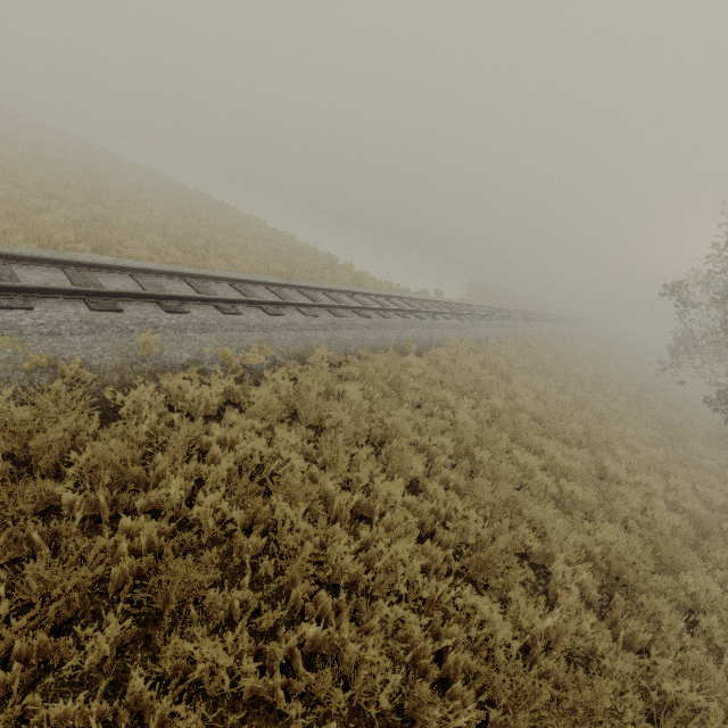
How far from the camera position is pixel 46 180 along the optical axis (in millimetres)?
14750

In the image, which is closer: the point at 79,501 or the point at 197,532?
the point at 79,501

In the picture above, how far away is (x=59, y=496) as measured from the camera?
3791mm

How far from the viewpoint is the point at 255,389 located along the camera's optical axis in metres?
6.38

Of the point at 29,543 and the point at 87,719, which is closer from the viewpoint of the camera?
the point at 87,719

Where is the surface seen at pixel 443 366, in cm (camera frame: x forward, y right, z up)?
(1146, 249, -9)

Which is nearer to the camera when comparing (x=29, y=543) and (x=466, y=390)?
(x=29, y=543)

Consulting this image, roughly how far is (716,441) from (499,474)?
14.2m

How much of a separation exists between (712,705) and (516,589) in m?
1.94

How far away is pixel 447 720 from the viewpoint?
11.0 ft

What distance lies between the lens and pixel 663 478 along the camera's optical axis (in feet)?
32.4

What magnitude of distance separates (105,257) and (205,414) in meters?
6.14

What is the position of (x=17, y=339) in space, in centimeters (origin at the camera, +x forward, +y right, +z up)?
(519, -494, 35)

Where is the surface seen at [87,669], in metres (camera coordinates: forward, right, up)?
(2.80, -2.13, -2.35)

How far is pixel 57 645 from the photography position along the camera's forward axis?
276cm

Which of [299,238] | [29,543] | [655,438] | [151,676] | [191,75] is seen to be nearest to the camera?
[151,676]

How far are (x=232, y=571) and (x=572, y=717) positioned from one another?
3426mm

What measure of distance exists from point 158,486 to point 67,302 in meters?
4.38

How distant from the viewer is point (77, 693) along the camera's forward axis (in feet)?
8.86

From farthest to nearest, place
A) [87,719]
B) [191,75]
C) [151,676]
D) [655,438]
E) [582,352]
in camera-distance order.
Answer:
1. [191,75]
2. [582,352]
3. [655,438]
4. [151,676]
5. [87,719]
